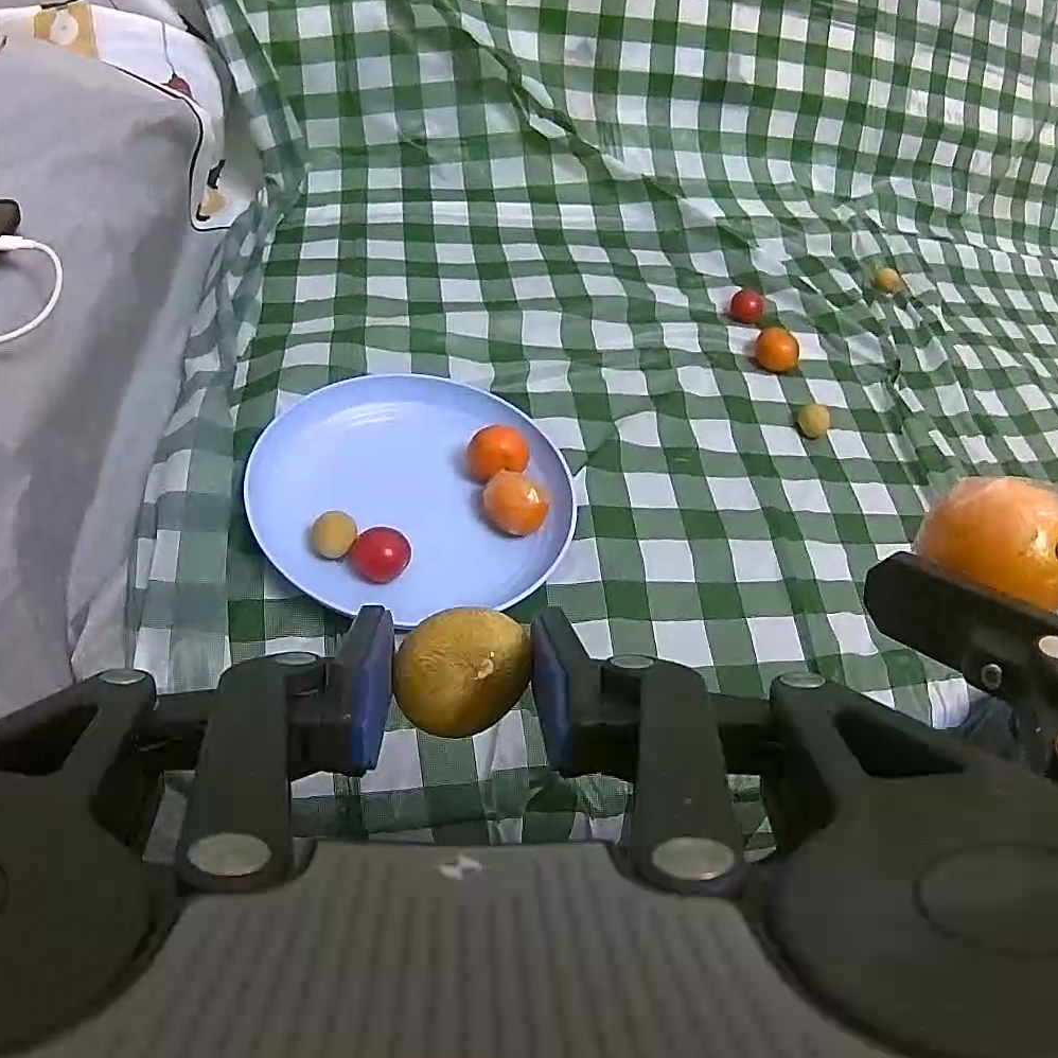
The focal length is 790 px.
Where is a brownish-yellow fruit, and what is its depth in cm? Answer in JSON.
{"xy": [461, 672], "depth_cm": 12.6}
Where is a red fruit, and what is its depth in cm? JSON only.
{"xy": [381, 554], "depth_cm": 42.8}
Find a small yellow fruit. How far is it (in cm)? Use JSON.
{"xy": [332, 534], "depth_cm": 43.6}
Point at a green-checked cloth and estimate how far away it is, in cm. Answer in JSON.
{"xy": [700, 98], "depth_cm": 76.2}
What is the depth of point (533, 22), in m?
0.707
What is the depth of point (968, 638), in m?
0.124
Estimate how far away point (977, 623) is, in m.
0.124
